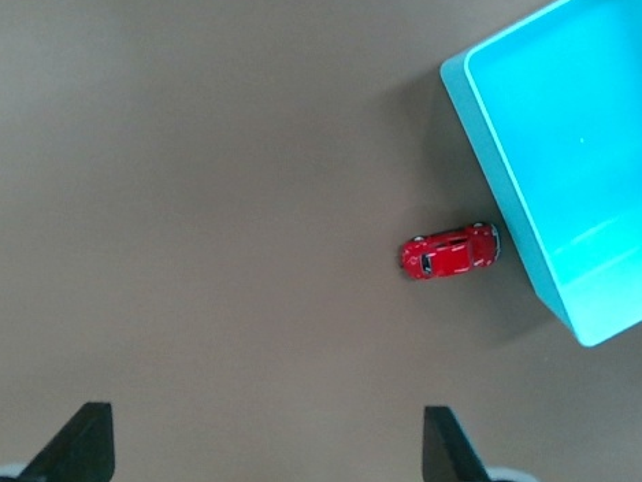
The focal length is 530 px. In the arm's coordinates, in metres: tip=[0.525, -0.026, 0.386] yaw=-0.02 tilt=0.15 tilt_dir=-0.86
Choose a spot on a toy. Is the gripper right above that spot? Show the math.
Toy: pixel (452, 251)
Spot straight below the gripper: (255, 197)
Error right in the picture ≈ 0.191 m
Error up in the picture ≈ -0.049 m
Picture right, in the arm's axes = (cos(yaw), sin(yaw)) = (cos(-0.02), sin(-0.02)) = (1.000, -0.020)
Picture up, in the arm's axes = (-sin(yaw), cos(yaw)) = (0.020, 1.000)
Move = error right × picture right + error up × picture up = 0.191 × (1.000, -0.020) + (-0.049) × (0.020, 1.000) = (0.190, -0.053) m
Target = tip + move = (0.525, -0.026) + (0.190, -0.053) = (0.715, -0.079) m
Length of the move = √(0.190² + (-0.053)²) = 0.197 m
Lined up (within 0.02 m)? 0.197 ≥ 0.02, so no
